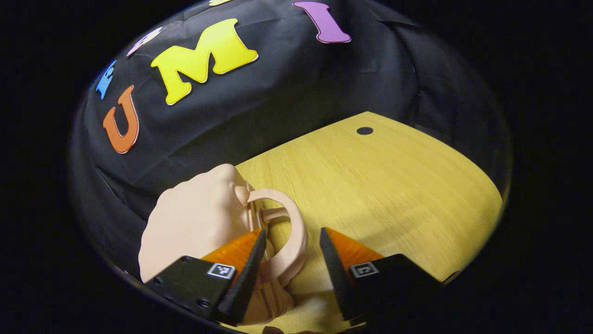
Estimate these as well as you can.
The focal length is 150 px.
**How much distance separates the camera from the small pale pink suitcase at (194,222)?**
0.129 m

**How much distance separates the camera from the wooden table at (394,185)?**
0.226 m

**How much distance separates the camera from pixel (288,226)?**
0.242 m

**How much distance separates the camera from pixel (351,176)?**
0.286 m

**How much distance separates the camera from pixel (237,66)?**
0.307 m

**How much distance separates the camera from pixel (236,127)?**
0.426 m

